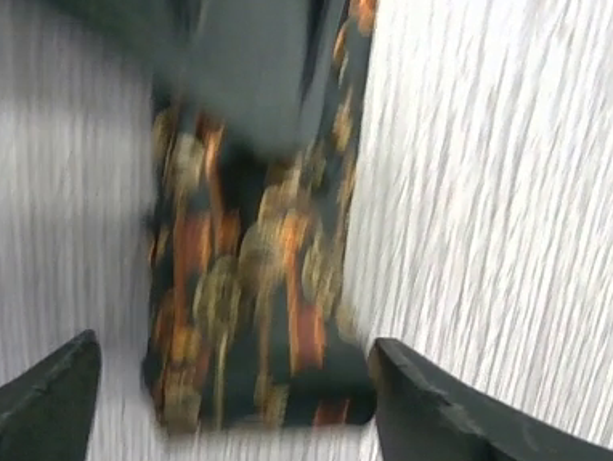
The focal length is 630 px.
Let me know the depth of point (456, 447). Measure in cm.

9.3

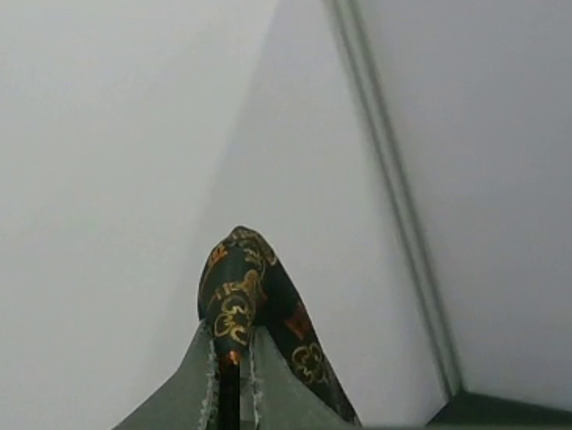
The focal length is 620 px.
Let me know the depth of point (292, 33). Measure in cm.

79.5

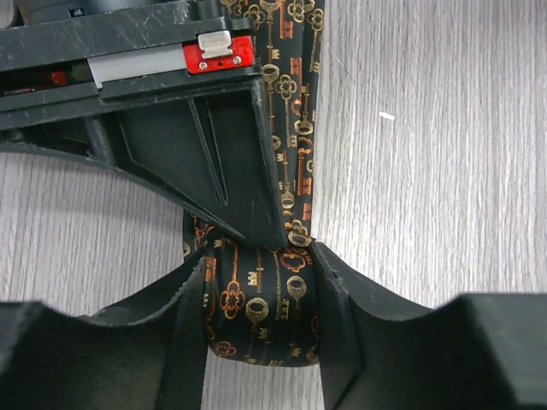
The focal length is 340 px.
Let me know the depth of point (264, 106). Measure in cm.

11.1

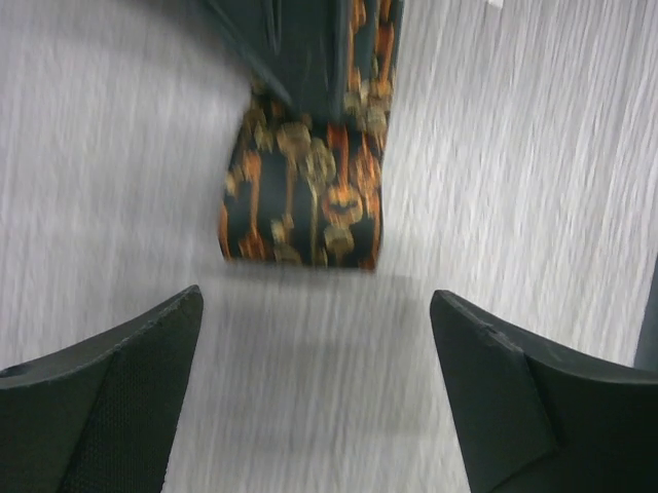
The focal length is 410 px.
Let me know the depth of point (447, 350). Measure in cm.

13.2

